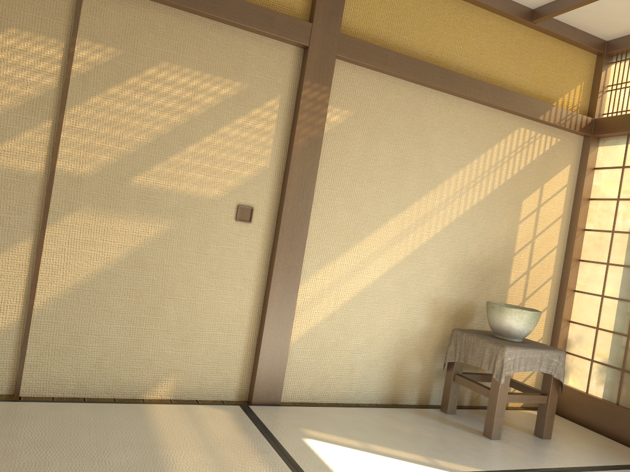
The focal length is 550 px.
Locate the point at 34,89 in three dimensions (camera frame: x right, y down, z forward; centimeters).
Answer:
(-146, -76, 284)

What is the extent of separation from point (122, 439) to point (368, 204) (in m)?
2.05

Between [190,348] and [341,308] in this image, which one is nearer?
[190,348]

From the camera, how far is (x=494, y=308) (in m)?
3.62

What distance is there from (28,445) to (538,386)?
369 cm

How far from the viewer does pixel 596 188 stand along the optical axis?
436cm

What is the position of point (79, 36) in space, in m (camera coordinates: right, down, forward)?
(-1.25, -1.06, 2.89)

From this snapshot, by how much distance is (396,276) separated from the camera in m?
3.79

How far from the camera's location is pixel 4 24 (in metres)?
2.77

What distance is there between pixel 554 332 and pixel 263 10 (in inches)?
130

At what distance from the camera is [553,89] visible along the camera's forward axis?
14.0ft

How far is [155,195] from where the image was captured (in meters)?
3.10

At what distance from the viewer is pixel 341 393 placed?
12.0ft

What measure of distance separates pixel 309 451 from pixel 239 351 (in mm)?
845

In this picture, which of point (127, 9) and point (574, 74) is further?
point (574, 74)

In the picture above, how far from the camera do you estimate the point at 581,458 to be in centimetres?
331

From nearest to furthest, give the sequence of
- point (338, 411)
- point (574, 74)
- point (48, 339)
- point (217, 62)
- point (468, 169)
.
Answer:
point (48, 339) → point (217, 62) → point (338, 411) → point (468, 169) → point (574, 74)

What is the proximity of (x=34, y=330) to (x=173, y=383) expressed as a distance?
0.82 metres

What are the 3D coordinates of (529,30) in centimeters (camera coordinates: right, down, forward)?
(162, -156, 413)

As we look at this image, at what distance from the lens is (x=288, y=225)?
336cm

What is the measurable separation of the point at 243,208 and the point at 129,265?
0.74 metres

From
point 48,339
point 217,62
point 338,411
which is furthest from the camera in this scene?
point 338,411
